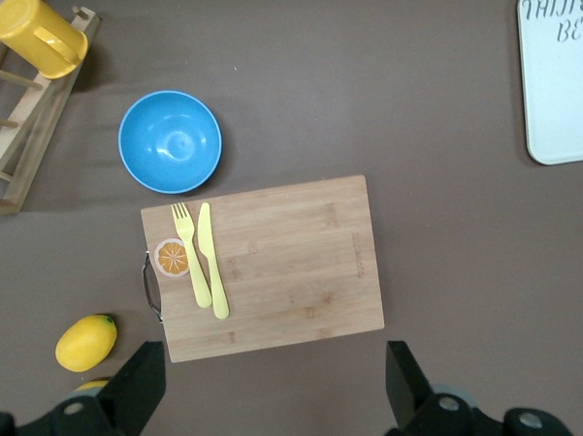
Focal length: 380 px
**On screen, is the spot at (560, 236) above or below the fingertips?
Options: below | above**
above

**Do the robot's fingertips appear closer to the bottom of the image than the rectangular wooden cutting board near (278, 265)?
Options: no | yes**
yes

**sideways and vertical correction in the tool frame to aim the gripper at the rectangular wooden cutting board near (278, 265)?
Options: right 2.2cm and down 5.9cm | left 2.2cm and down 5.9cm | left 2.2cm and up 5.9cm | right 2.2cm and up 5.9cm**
left 2.2cm and down 5.9cm

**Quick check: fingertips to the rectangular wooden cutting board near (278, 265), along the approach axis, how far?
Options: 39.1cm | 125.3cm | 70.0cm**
39.1cm

